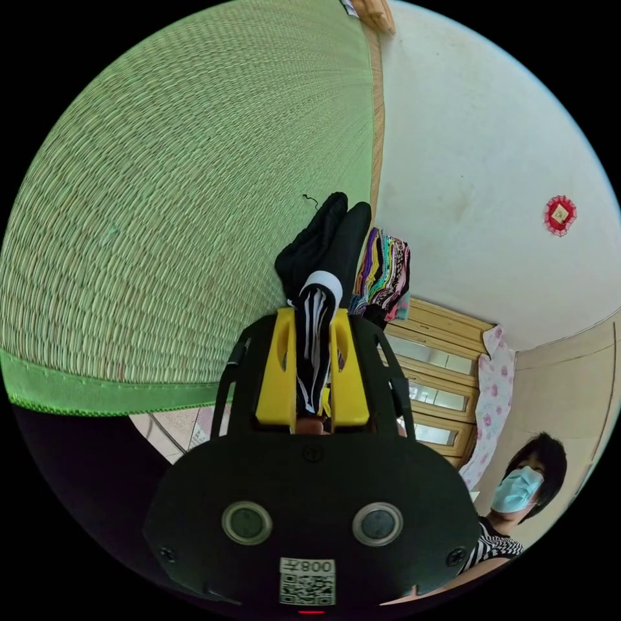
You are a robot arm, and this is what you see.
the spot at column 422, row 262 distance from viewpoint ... 42.3 inches.
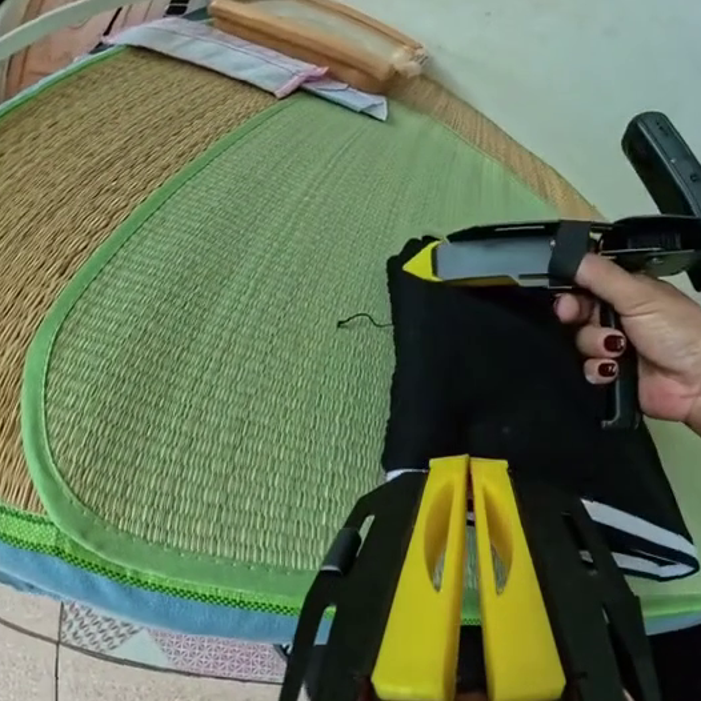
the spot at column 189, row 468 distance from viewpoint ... 6.7 inches.
